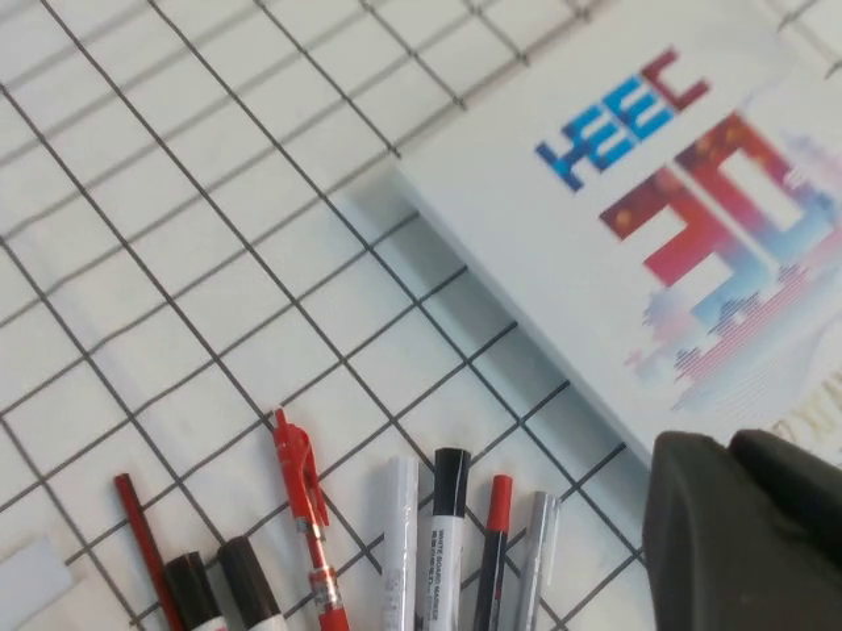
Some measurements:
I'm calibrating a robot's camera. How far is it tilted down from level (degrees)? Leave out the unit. 69
